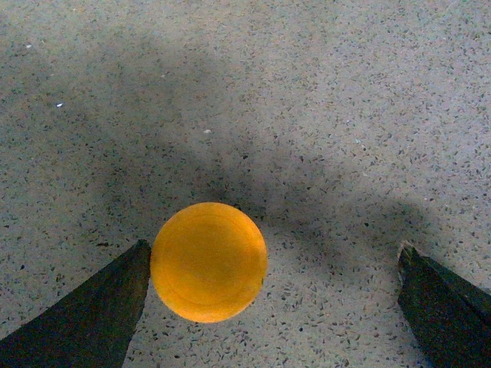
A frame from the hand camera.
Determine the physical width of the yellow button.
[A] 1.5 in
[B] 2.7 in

A

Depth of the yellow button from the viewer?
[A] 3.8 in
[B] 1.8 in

A

